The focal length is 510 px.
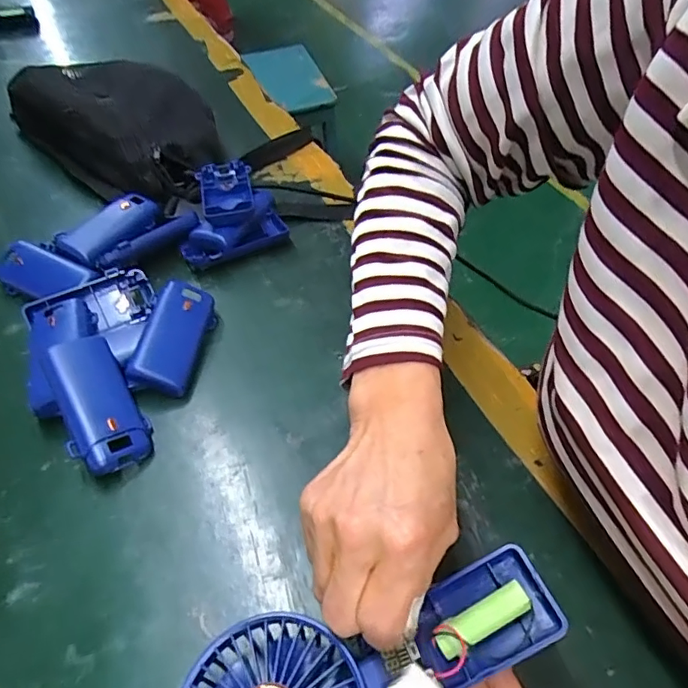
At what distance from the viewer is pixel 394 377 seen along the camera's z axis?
0.271 m

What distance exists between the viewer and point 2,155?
0.615m

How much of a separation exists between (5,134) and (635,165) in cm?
71.1

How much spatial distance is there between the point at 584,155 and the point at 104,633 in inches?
14.36

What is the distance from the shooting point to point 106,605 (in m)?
0.287

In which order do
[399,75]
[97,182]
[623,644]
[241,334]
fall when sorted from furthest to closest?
[399,75], [97,182], [241,334], [623,644]

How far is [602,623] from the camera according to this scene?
283 mm

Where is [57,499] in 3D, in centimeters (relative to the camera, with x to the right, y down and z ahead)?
(-18.4, 10.0, 32.8)

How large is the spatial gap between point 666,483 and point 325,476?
154 mm

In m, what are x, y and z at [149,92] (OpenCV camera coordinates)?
(-0.216, -0.280, 0.569)

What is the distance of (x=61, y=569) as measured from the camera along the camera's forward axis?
299 mm

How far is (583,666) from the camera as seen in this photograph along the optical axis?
0.272 metres

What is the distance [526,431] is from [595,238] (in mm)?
163

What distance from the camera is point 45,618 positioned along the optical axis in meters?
0.283

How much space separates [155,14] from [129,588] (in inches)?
37.89

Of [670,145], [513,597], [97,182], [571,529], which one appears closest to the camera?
[670,145]

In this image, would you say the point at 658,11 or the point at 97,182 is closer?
the point at 658,11

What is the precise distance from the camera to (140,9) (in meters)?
0.902

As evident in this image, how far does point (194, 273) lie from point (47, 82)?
0.311 meters

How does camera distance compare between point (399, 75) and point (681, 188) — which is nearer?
point (681, 188)

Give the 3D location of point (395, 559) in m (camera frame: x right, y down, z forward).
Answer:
(0.022, 0.090, 0.215)

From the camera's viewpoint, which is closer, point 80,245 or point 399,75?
point 80,245

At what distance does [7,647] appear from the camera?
0.276 m
